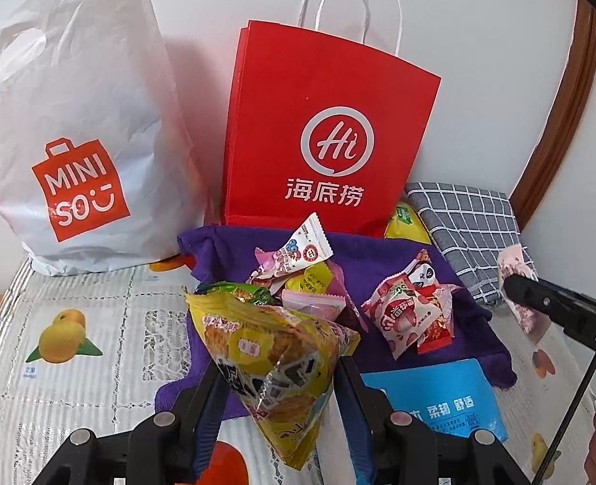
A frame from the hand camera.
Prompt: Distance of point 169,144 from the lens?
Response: 245 millimeters

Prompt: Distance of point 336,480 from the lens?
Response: 142 millimeters

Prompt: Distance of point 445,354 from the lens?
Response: 286 millimeters

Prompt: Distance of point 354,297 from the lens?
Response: 333 millimeters

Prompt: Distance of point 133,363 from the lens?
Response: 206 millimeters

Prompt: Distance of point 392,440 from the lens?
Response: 63 millimeters

